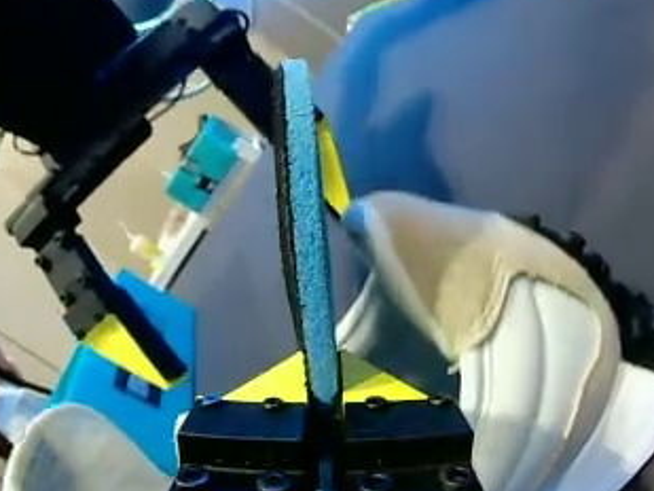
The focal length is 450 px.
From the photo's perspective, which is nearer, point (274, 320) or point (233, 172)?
point (274, 320)

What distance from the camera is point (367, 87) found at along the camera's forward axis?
22.95 inches

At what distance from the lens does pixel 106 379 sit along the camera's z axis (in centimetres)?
41.5

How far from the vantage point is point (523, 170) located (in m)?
0.246

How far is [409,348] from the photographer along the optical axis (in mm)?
132

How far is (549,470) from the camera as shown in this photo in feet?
0.311

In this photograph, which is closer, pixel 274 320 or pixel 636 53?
pixel 636 53

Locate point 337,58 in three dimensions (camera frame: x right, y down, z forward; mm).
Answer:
(22, -385, 868)

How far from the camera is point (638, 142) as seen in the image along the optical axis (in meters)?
0.177

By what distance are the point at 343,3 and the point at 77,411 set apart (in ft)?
7.036

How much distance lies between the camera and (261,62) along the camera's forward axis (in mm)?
168

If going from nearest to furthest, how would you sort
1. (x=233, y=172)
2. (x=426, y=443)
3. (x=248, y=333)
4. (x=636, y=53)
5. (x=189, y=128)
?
(x=426, y=443) → (x=636, y=53) → (x=248, y=333) → (x=233, y=172) → (x=189, y=128)

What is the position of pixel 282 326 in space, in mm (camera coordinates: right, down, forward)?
(-41, 76, 409)

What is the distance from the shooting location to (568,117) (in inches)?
9.04

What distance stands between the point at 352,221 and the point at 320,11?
2107 millimetres

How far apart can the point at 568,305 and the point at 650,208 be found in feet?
0.350

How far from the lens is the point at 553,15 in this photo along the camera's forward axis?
28.5 cm

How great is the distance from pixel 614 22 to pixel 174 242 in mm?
1773

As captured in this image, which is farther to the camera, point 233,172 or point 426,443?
point 233,172

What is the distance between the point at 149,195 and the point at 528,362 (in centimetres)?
250.1

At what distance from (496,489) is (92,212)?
2.661 metres

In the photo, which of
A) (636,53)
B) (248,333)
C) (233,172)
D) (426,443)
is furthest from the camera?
(233,172)

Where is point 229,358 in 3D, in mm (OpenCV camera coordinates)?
(-105, 126, 474)
